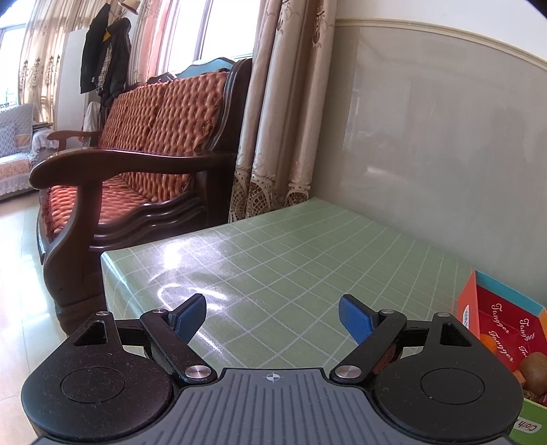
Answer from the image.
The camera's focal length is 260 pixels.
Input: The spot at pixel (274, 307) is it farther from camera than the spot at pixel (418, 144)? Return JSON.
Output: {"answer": false}
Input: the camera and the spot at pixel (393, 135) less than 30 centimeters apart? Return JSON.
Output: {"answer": false}
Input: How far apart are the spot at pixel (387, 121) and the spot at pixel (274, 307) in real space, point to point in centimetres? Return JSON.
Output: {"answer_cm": 53.5}
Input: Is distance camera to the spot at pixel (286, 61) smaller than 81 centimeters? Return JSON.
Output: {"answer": true}
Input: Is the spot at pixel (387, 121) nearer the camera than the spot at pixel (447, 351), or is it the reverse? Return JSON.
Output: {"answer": "spot at pixel (447, 351)"}
